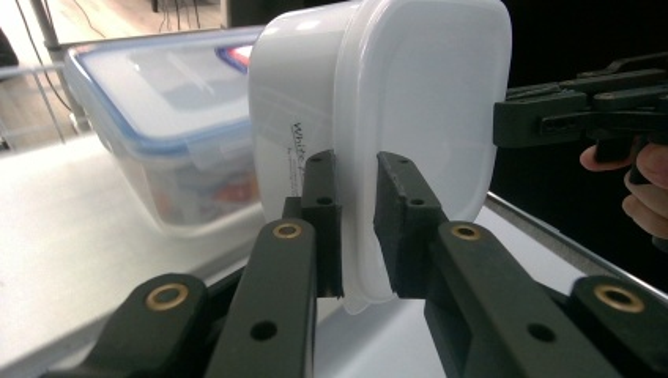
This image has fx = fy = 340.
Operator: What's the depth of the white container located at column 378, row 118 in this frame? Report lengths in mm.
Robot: 127mm
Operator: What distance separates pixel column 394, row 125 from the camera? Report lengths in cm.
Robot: 14.8cm
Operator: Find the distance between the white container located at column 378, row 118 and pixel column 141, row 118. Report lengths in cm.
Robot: 10.9cm
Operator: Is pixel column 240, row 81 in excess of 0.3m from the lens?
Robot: no
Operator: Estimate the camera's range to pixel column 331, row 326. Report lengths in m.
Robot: 0.378m
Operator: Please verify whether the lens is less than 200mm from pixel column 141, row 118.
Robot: yes
